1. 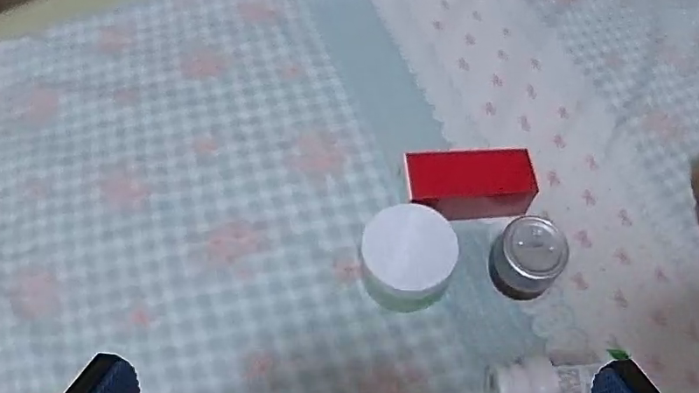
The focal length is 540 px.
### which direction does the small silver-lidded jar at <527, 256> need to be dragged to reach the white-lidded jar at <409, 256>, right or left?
Left

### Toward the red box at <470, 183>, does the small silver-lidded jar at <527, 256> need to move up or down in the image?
Up

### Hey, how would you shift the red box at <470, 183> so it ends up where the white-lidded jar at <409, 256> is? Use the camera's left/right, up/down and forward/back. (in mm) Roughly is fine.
50 mm to the left, 53 mm down, 35 mm back

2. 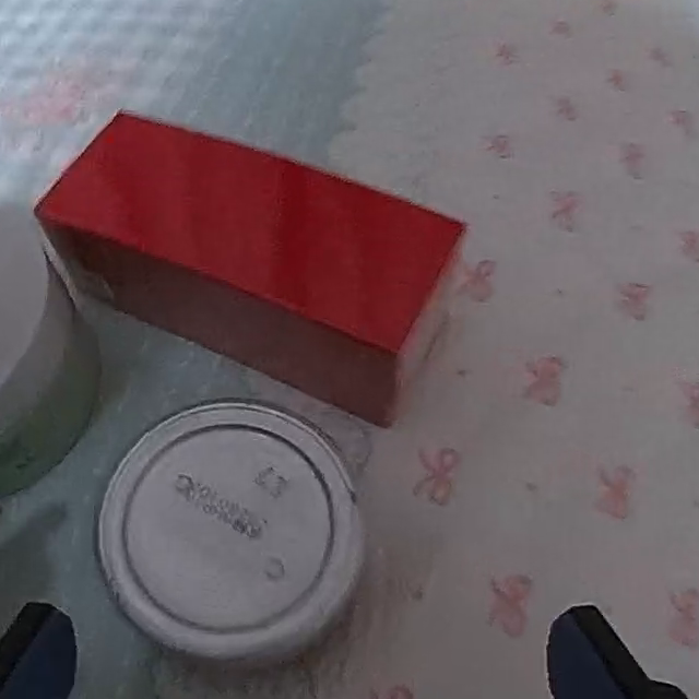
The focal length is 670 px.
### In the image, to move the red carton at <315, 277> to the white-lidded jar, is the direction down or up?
Down

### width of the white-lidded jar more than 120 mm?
No

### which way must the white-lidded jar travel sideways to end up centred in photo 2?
Right

